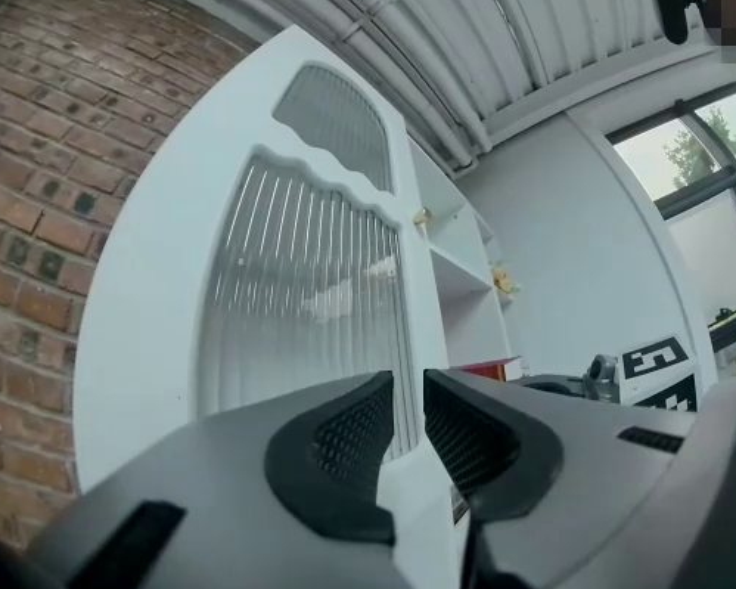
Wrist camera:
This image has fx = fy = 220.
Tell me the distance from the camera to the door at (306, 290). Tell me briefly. Close to 16.7 cm.
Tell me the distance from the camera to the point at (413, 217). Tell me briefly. Close to 29.1 cm.
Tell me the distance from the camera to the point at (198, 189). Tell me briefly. Close to 11.4 cm.
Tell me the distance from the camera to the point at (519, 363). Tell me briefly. Close to 45.9 cm.
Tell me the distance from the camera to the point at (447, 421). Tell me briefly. Close to 9.1 cm.
